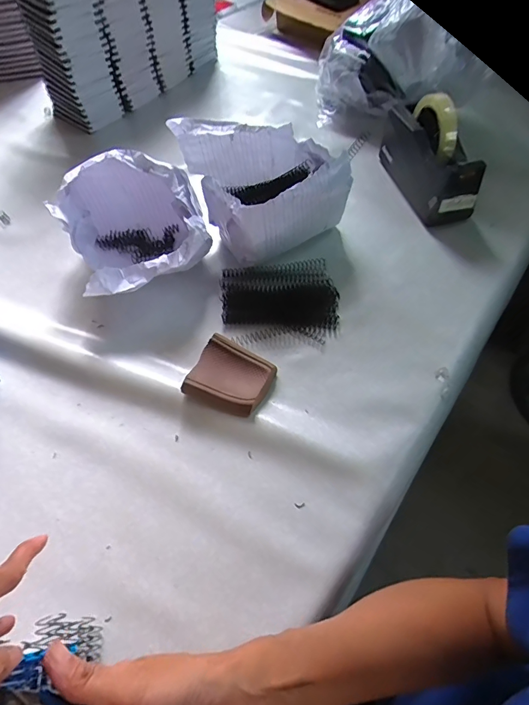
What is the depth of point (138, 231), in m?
0.478
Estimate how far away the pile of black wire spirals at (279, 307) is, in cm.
53.4
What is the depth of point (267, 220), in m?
0.506
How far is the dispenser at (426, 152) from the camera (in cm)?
60.1
